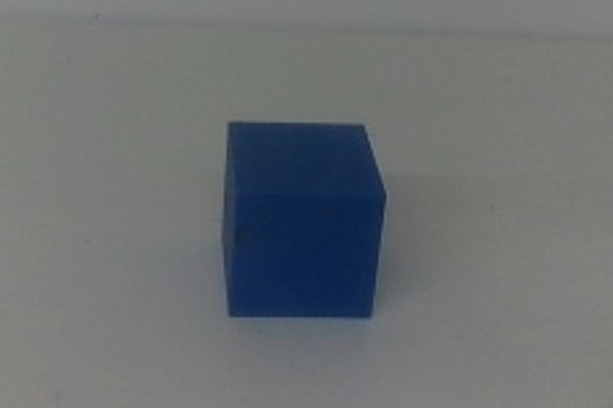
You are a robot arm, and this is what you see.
**How much jaw opening does the blue cube seen at column 305, row 217 require?**
5.1 cm

**At what distance from the camera does the blue cube seen at column 305, row 217 appear?**
39.0 cm

